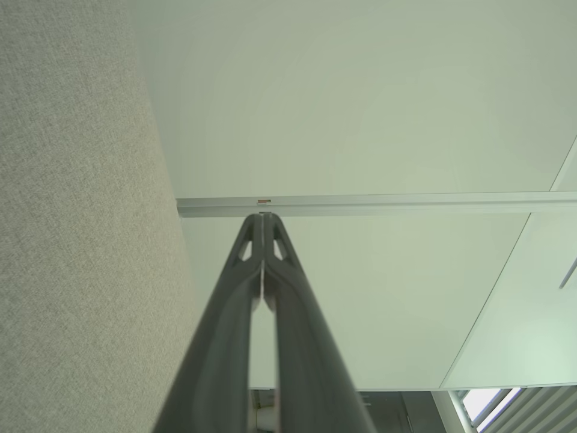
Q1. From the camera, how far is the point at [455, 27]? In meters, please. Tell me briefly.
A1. I'd estimate 0.581 metres.

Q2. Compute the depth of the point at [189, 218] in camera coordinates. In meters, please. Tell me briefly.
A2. It's 0.829 metres away.

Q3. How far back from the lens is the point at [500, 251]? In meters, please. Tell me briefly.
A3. 0.975 metres or so.

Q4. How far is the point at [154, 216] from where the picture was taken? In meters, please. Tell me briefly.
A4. About 0.337 metres.

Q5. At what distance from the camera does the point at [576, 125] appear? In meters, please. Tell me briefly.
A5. Somewhere near 0.721 metres.

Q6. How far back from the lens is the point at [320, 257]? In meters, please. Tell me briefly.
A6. 0.946 metres or so.

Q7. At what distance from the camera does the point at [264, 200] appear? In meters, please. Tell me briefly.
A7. 0.801 metres, roughly.

